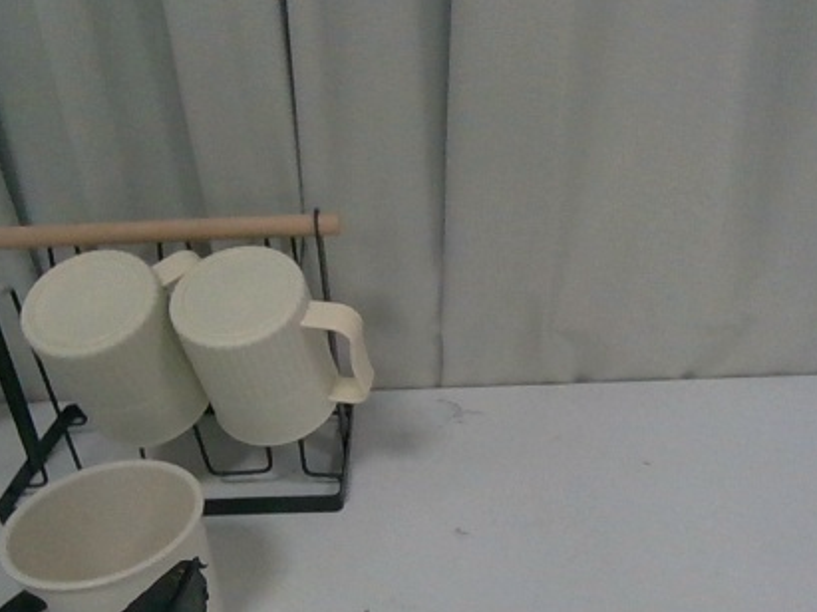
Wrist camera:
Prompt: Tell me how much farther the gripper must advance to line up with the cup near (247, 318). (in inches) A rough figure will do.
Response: 12 inches

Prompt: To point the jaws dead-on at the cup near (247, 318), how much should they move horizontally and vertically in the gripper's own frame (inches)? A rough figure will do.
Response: left: 4 inches, down: 4 inches

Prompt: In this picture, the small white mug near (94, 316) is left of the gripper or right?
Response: left

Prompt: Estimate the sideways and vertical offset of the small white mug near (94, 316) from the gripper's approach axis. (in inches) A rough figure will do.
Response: left: 7 inches, down: 4 inches

